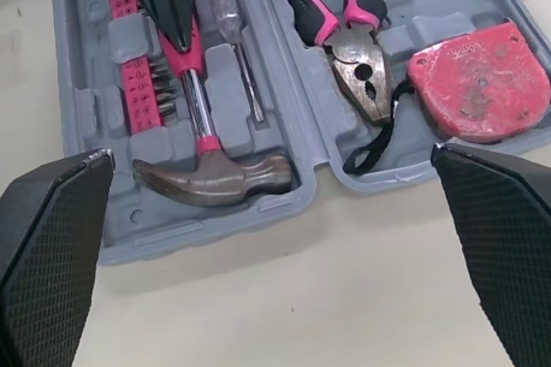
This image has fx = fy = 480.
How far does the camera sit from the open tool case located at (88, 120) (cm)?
~25.8 cm
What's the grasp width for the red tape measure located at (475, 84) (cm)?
~6.0 cm
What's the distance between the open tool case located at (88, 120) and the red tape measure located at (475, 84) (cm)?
~19.9 cm
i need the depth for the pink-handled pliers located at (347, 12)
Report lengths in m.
~0.255 m
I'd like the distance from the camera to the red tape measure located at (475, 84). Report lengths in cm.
~23.1 cm
